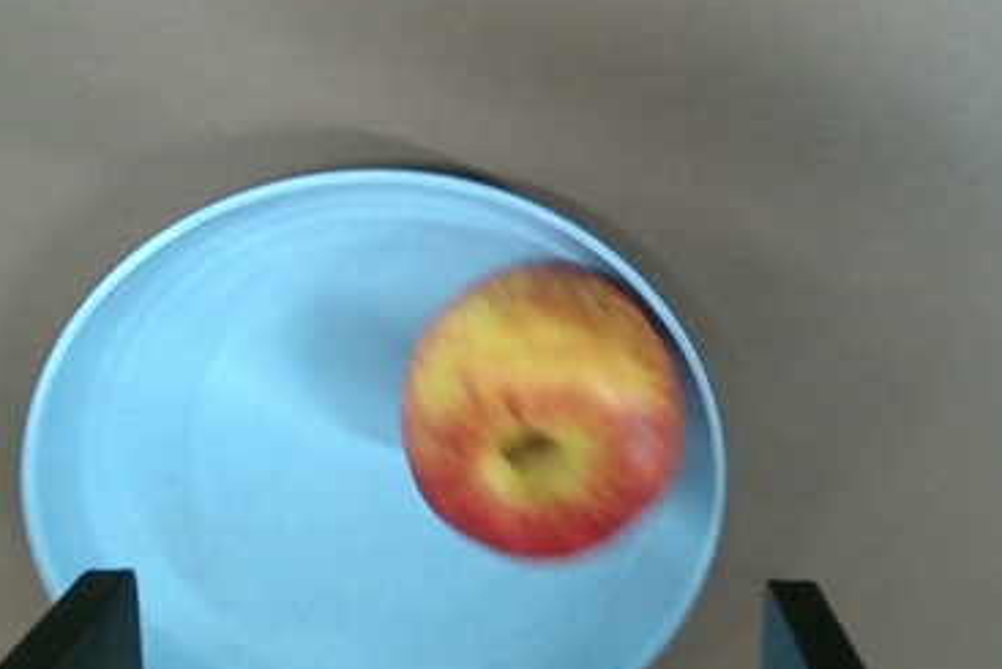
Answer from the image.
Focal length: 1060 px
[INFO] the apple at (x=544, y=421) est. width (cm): 7
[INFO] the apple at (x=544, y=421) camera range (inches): 10
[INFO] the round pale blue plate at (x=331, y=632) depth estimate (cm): 34
